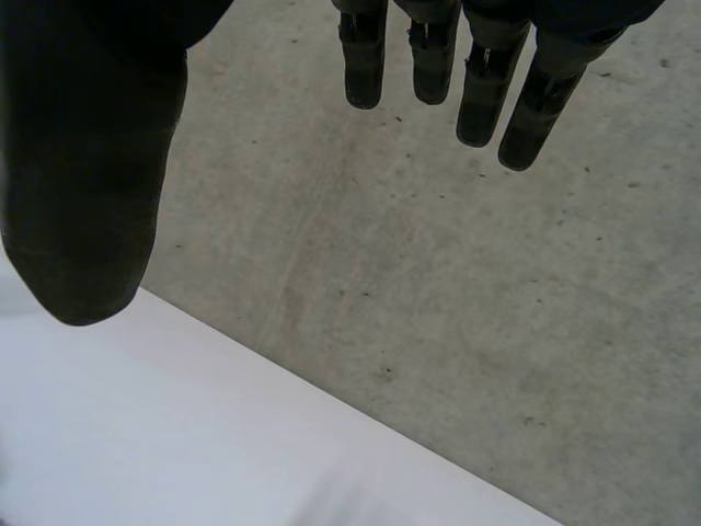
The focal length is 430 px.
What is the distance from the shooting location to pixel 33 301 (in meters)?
0.58

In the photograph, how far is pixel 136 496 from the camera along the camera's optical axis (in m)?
0.35

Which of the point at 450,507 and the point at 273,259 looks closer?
the point at 450,507

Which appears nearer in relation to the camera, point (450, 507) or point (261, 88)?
point (450, 507)

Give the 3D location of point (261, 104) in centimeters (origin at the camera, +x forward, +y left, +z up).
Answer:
(70.6, 14.0, 25.4)

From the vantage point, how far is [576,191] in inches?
22.19

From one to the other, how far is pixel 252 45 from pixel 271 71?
0.195 feet

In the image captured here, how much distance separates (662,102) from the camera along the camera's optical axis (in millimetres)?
531

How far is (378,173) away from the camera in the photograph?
2.123ft

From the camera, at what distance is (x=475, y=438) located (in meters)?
0.61

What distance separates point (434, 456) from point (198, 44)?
0.77 m

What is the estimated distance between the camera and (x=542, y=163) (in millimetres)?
576

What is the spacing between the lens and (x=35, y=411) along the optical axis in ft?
1.28

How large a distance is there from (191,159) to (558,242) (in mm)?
600

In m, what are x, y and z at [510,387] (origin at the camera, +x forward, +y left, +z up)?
(0.594, -0.227, -0.177)

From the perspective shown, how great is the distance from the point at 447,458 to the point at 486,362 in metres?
0.15

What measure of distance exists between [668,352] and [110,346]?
706 mm

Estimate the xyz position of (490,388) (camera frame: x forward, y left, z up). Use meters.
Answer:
(0.603, -0.201, -0.181)

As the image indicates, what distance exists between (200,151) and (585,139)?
593mm

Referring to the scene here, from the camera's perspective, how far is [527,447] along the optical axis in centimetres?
58.9
